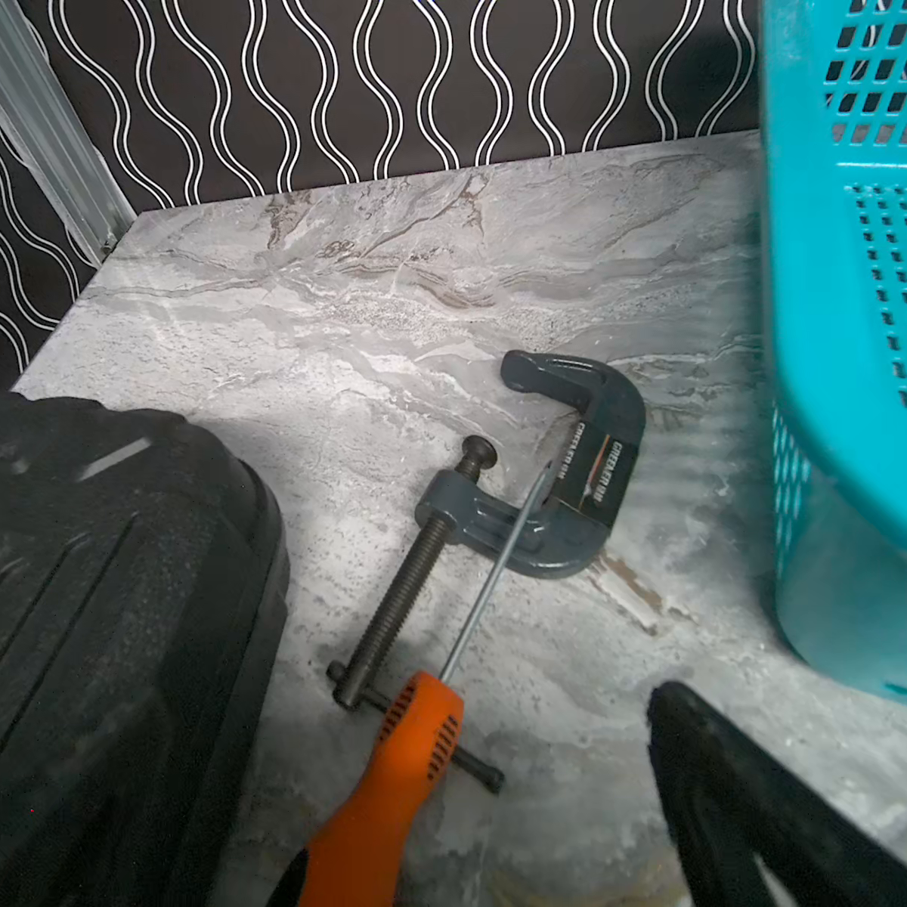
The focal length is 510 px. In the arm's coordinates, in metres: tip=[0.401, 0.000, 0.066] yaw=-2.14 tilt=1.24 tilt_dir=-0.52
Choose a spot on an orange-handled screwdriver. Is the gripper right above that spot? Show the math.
Orange-handled screwdriver: pixel (342, 871)
Spot straight below the gripper: (432, 765)
Error right in the picture ≈ -0.021 m
Error up in the picture ≈ -0.018 m
Picture right, in the arm's axes = (cos(yaw), sin(yaw)) = (cos(-2.14), sin(-2.14)) = (-0.539, -0.842)
Picture up, in the arm's axes = (-sin(yaw), cos(yaw)) = (0.842, -0.539)
Move = error right × picture right + error up × picture up = -0.021 × (-0.539, -0.842) + (-0.018) × (0.842, -0.539) = (-0.004, 0.027) m
Goal = tip + move = (0.401, 0.000) + (-0.004, 0.027) = (0.397, 0.027) m
Distance to move = √((-0.004)² + 0.027²) = 0.027 m
Lined up (within 0.02 m)? 0.027 ≥ 0.02, so no
